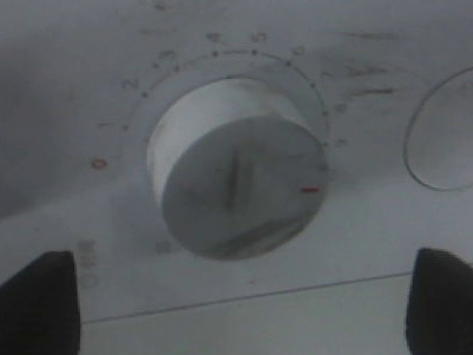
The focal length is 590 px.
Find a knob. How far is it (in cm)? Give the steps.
Pixel: (236, 163)
Edges: (196, 89), (275, 247)
Size in pixels = sqrt((275 - 196)**2 + (247 - 89)**2) = 177 px
Physical size ~ 3.9 cm
Depth = focal length * physical size / size in pixels = 590 * 3.9 / 177 = 13.0 cm
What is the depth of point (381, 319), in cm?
17.9
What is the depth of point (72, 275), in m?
0.117
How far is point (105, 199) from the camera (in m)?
0.133
